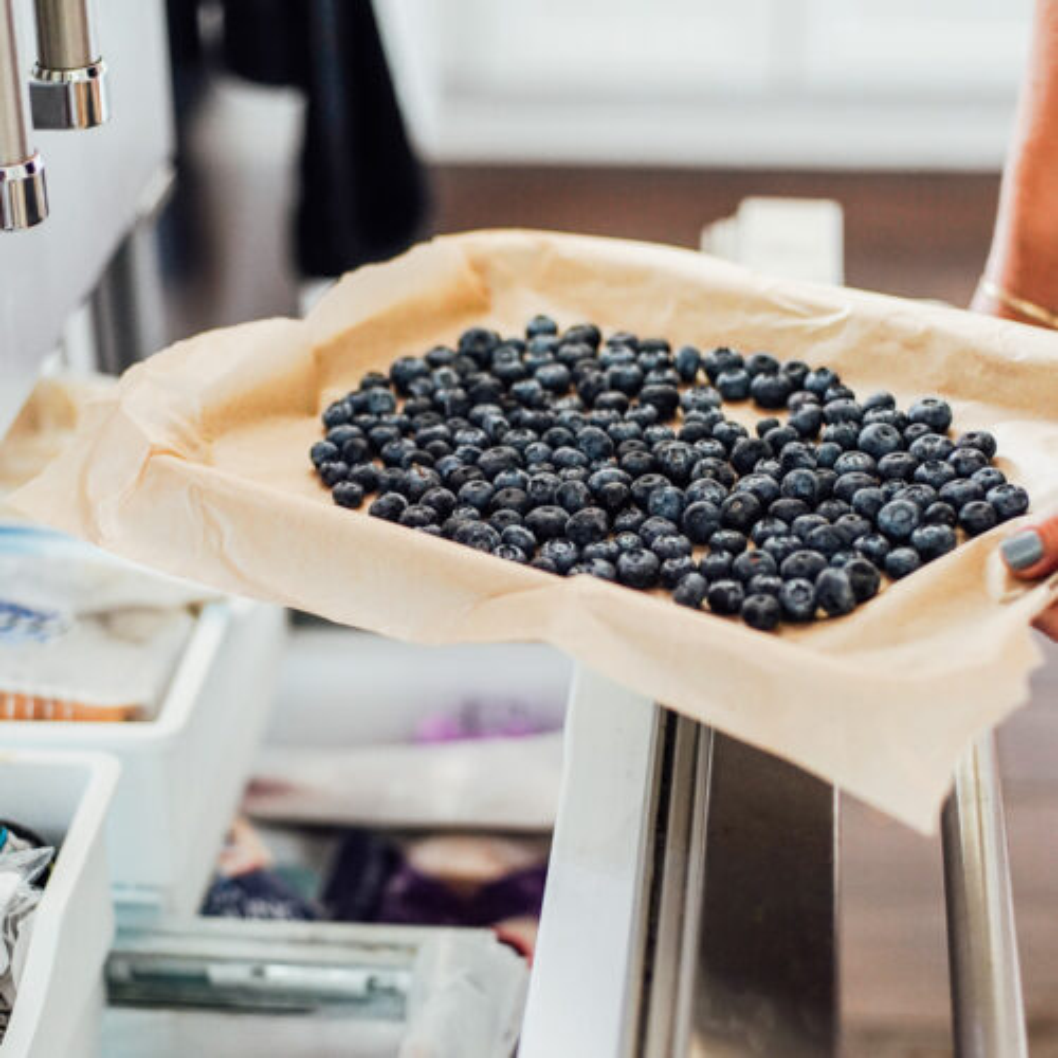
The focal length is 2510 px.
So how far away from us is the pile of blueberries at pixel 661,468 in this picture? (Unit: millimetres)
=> 941 millimetres or so.
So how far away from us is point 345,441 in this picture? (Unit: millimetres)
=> 965 millimetres or so.
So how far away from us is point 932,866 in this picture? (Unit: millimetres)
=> 844 millimetres or so.
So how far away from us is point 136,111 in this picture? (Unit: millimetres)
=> 1183 millimetres or so.
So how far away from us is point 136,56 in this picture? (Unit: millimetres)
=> 1178 millimetres or so.
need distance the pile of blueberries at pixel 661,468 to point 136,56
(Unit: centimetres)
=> I get 39 centimetres.
